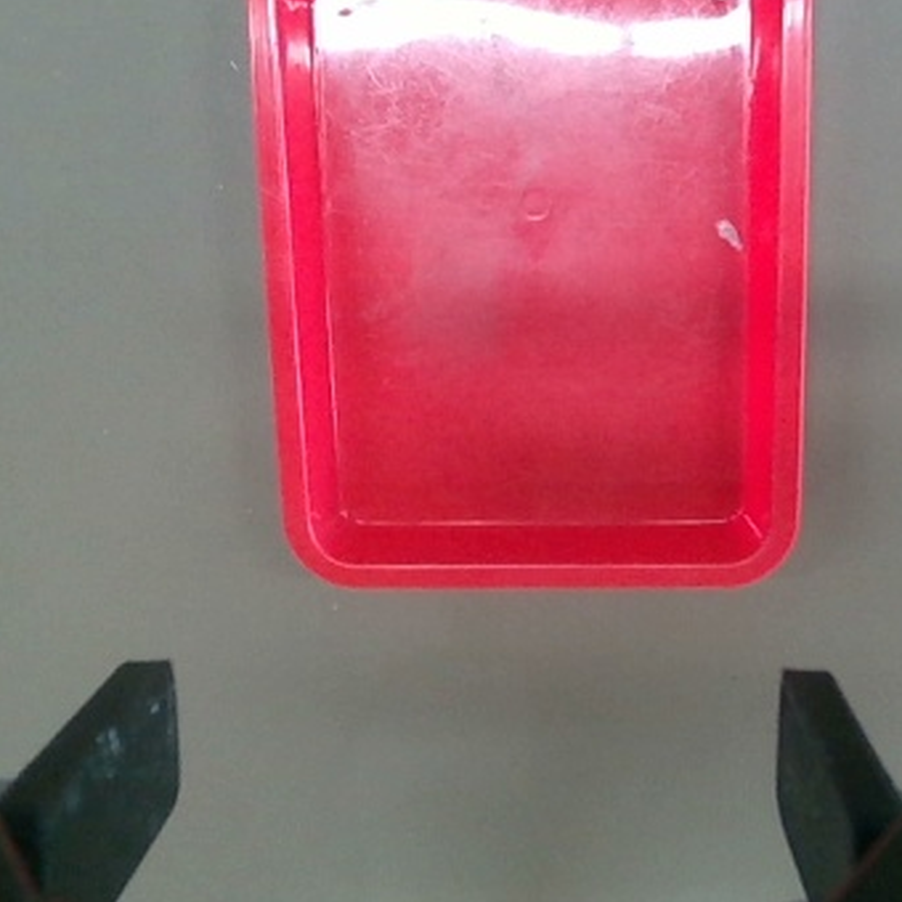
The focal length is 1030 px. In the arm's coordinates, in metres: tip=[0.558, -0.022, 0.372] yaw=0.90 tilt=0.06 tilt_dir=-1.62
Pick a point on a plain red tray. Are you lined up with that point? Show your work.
Plain red tray: at (534, 115)
Spot straight below the gripper: (563, 324)
Error right in the picture ≈ -0.013 m
Error up in the picture ≈ 0.106 m
Picture right, in the arm's axes = (cos(yaw), sin(yaw)) = (cos(0.90), sin(0.90)) = (0.622, 0.783)
Picture up, in the arm's axes = (-sin(yaw), cos(yaw)) = (-0.783, 0.622)
Move = error right × picture right + error up × picture up = -0.013 × (0.622, 0.783) + 0.106 × (-0.783, 0.622) = (-0.091, 0.056) m
New position = tip + move = (0.558, -0.022) + (-0.091, 0.056) = (0.467, 0.034) m
Length of the move = √((-0.091)² + 0.056²) = 0.107 m
Lined up (within 0.02 m)? 0.107 ≥ 0.02, so no
